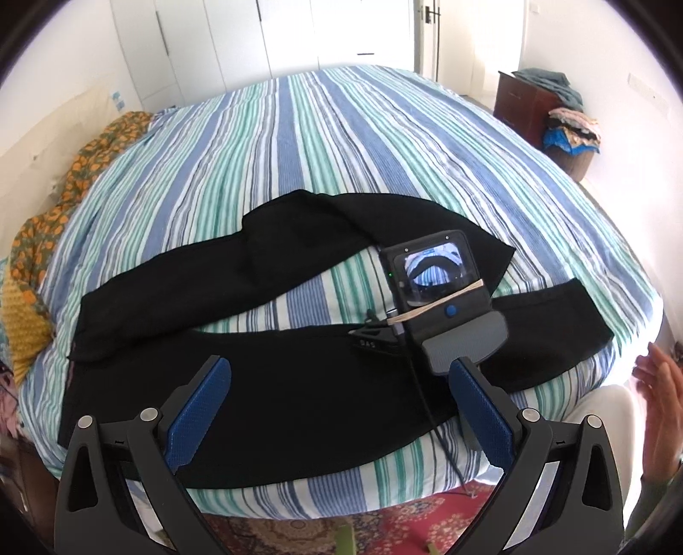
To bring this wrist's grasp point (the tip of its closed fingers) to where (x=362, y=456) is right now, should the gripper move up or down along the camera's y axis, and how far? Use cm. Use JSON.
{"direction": "down", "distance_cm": 13.2}

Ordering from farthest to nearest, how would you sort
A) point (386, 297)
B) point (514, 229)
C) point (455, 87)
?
point (455, 87) > point (514, 229) > point (386, 297)

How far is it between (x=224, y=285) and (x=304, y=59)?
2.15 meters

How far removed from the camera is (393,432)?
0.22 metres

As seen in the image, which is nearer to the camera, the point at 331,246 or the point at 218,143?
the point at 331,246

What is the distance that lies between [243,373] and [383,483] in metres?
0.20

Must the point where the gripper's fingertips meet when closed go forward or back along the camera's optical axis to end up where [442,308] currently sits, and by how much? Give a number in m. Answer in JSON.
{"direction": "forward", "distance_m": 0.086}

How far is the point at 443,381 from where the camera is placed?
244 mm

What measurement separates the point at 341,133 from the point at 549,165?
1.944 feet

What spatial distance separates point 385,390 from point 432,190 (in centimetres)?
36.7

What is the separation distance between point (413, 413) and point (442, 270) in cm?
14.3

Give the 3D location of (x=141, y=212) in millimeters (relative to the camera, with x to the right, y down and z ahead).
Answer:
(-509, -180, 526)

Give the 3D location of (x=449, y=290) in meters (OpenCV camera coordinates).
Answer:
(0.100, 0.008, 0.219)

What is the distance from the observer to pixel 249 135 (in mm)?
696

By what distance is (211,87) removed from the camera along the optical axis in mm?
1558

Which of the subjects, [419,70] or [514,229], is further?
[419,70]

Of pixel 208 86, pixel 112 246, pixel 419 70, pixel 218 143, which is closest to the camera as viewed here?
pixel 112 246

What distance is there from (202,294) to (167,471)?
1.142ft

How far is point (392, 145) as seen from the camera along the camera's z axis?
550 mm

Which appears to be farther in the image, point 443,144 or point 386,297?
point 443,144

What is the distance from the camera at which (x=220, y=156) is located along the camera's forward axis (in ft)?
2.08

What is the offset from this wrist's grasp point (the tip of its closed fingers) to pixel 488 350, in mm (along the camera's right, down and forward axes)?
(126, 22, 59)

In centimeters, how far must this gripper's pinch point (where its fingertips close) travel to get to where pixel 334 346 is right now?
17.4

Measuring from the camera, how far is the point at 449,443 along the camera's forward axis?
208 millimetres

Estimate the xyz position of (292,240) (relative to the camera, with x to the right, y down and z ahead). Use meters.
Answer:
(-0.070, -0.064, 0.396)

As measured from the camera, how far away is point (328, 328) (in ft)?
1.04

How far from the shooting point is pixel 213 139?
0.74m
